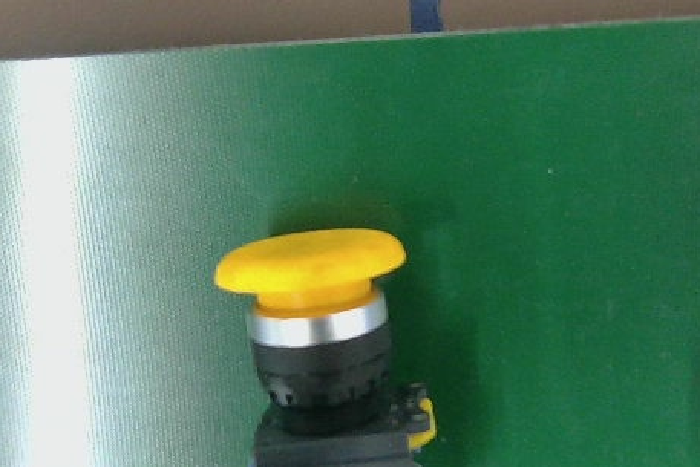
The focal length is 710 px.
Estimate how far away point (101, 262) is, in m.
0.17
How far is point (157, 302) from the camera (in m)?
0.17
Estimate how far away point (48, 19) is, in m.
0.23
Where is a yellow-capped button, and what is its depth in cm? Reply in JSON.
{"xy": [319, 271], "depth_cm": 14.4}
